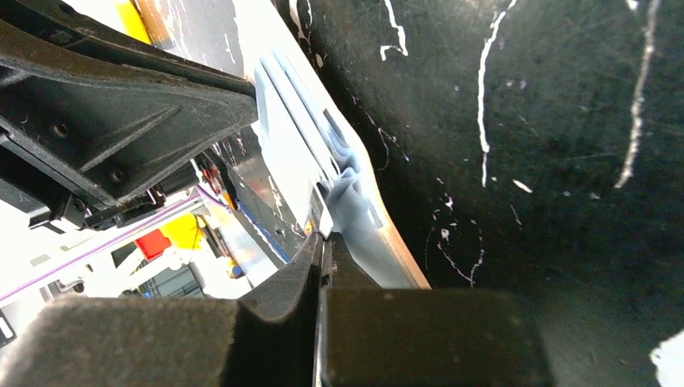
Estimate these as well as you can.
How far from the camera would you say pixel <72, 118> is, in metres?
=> 0.139 m
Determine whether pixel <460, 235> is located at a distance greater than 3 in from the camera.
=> yes
